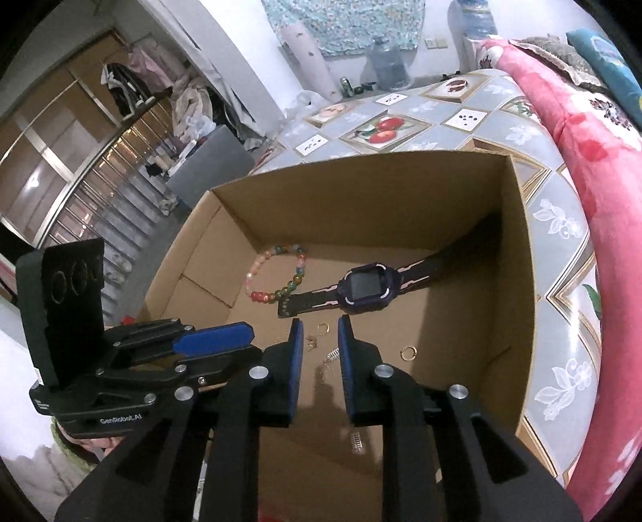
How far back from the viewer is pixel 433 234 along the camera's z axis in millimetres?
193

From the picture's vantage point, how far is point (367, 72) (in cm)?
153.2

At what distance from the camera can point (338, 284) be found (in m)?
0.233

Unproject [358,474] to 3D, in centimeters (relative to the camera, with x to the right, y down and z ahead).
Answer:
(3.3, 16.9, 14.4)

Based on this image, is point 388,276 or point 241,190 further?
point 241,190

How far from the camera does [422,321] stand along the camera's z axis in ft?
0.623

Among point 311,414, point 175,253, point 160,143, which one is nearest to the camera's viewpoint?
point 311,414

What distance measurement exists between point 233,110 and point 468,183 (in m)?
2.050

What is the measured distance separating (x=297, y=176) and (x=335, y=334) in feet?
0.476

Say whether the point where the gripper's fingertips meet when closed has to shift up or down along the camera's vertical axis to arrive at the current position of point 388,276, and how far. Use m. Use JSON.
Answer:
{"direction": "up", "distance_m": 0.027}

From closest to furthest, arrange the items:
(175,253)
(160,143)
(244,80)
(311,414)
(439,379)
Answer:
(439,379) → (311,414) → (175,253) → (244,80) → (160,143)

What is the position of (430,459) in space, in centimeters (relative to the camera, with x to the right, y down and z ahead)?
(2.8, 4.8, 4.2)

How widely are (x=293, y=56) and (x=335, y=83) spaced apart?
431 mm

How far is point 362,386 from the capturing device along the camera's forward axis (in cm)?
7.6

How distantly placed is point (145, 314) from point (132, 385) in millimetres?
140

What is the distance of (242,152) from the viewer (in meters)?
1.511

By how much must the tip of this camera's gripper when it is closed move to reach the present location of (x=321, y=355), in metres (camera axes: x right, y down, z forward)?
(0.002, 0.046, 0.086)

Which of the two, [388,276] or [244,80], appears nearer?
[388,276]

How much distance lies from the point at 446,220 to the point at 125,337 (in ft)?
0.857

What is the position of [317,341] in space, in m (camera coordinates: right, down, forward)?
(0.000, 0.071, 0.225)

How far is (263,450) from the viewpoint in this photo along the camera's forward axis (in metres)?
0.188

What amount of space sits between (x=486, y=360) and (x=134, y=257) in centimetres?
267.7

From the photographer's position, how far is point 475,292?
0.580ft

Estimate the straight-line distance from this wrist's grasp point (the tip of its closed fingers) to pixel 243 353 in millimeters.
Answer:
45

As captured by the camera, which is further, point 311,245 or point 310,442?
point 311,245

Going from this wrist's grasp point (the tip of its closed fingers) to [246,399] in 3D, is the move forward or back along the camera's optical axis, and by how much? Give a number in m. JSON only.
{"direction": "back", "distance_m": 0.065}

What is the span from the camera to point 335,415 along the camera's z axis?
181 mm
